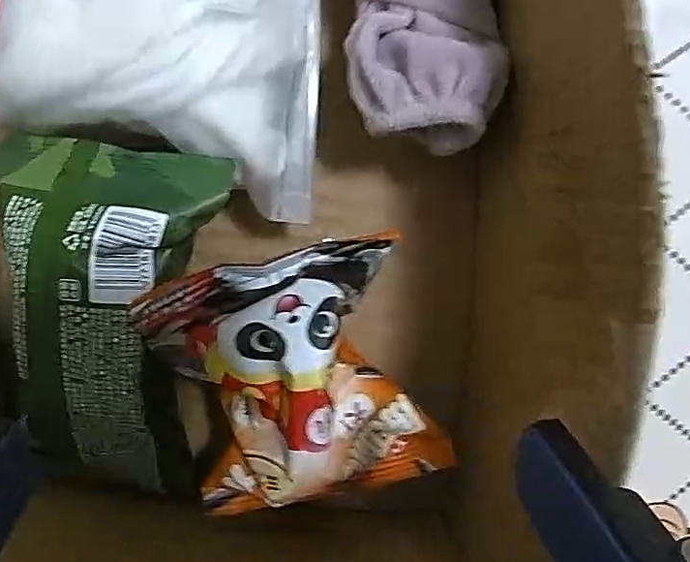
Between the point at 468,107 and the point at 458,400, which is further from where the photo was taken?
the point at 458,400

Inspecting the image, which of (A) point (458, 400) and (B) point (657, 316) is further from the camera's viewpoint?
(A) point (458, 400)

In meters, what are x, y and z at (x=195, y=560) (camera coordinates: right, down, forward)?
(-0.043, 0.086, 0.164)

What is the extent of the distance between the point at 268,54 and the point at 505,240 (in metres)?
0.090

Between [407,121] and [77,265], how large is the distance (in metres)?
0.100

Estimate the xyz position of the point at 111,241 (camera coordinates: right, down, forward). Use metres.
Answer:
(-0.063, -0.010, 0.154)

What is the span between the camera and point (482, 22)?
0.550 feet

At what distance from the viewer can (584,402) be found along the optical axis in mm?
128

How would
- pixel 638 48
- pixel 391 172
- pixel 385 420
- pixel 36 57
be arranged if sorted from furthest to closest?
pixel 391 172
pixel 385 420
pixel 36 57
pixel 638 48

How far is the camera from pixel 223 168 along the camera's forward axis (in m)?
0.166

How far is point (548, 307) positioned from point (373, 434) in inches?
2.57

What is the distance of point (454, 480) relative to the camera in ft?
0.677

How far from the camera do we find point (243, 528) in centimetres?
19.0

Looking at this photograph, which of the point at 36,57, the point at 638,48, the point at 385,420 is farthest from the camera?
the point at 385,420

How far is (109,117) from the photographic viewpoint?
0.157 metres

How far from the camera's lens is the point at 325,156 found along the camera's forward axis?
205 millimetres

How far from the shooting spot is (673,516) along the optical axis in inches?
9.24

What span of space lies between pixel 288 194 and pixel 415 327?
0.220 ft

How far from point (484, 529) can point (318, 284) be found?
9.1 centimetres

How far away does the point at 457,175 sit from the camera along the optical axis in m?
0.206

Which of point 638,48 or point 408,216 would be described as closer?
point 638,48

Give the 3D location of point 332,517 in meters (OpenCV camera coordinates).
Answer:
(-0.003, 0.086, 0.206)

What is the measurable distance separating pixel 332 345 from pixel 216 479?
6.4 centimetres
